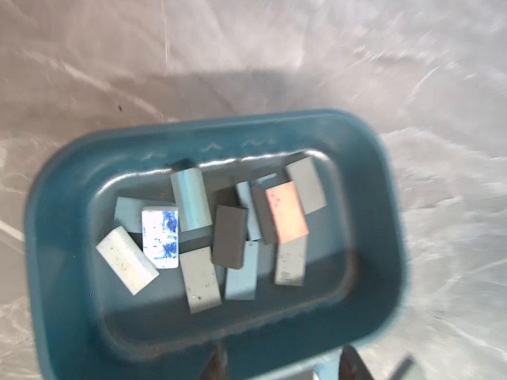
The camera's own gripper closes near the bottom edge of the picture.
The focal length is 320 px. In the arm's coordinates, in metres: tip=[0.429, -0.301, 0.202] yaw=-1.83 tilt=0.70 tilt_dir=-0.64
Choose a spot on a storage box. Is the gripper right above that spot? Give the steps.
Storage box: at (63, 259)
Where the gripper would land: (225, 288)
Gap right in the picture: about -0.107 m
Gap up in the picture: about 0.024 m
Picture right, in the arm's axes = (cos(yaw), sin(yaw)) = (cos(-1.83), sin(-1.83)) = (-0.256, -0.967)
Picture up, in the arm's axes = (-sin(yaw), cos(yaw)) = (0.967, -0.256)
Move = gap right * picture right + gap up * picture up = -0.107 * (-0.256, -0.967) + 0.024 * (0.967, -0.256) = (0.051, 0.097) m
New position = tip + move = (0.429, -0.301) + (0.051, 0.097) = (0.480, -0.204) m
Length of the move = sqrt(0.051^2 + 0.097^2) = 0.110 m
Lined up (within 0.02 m)? 0.110 >= 0.02, so no
